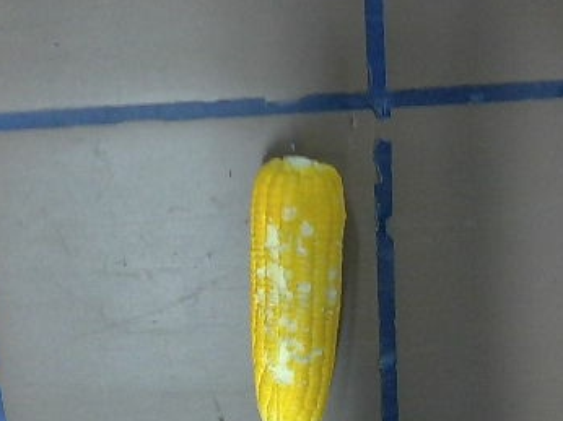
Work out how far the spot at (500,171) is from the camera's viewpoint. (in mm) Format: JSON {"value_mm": 417}
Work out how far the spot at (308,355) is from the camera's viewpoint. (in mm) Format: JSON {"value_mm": 394}
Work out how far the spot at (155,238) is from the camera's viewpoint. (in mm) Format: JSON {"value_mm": 428}
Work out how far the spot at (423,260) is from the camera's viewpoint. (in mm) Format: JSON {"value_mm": 432}
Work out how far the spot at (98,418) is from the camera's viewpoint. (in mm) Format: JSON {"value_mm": 460}
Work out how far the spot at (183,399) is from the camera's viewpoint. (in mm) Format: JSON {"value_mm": 457}
